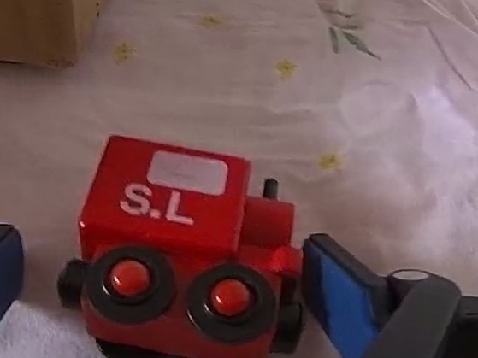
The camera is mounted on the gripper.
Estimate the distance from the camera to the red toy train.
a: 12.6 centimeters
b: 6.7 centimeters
a
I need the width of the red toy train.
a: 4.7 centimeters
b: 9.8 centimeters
a
